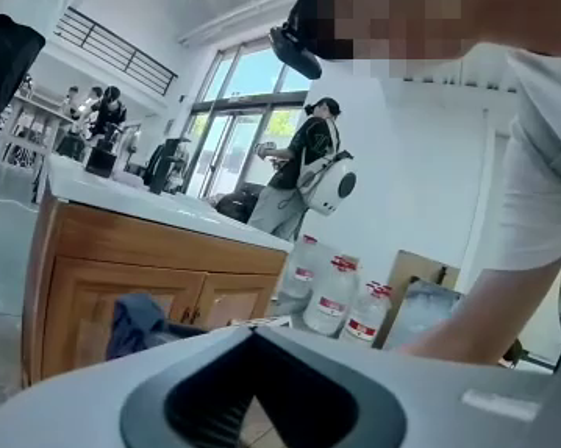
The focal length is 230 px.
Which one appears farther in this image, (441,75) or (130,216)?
(441,75)

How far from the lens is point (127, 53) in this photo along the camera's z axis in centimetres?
440.4

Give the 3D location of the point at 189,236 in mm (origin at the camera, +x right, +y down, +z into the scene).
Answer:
(-164, 24, 406)

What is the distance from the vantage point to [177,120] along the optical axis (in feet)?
16.898

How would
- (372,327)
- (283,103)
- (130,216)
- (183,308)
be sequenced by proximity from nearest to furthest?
1. (130,216)
2. (183,308)
3. (372,327)
4. (283,103)

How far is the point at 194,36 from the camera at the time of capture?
16.795 feet

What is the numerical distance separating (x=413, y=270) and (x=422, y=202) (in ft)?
2.333

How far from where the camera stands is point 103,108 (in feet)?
7.152

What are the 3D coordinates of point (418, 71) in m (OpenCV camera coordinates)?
(1.607, -1.691, 2.225)

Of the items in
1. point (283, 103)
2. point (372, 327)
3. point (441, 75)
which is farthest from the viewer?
point (283, 103)

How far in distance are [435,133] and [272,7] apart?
4.211m

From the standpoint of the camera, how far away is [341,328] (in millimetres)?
1812

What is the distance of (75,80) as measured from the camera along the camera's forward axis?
3.798 meters

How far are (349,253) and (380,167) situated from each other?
104.1cm

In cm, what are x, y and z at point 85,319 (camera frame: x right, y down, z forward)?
(-30.0, 15.6, 27.9)

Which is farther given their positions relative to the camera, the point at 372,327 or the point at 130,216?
the point at 372,327

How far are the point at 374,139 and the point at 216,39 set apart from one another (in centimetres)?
527.8

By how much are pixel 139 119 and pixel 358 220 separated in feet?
23.395

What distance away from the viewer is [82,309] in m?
0.272

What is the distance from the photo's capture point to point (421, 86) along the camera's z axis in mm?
2436

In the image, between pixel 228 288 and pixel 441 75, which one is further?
pixel 441 75

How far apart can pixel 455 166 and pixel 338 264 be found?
1.745 metres

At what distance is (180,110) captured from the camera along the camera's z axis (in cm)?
515.8
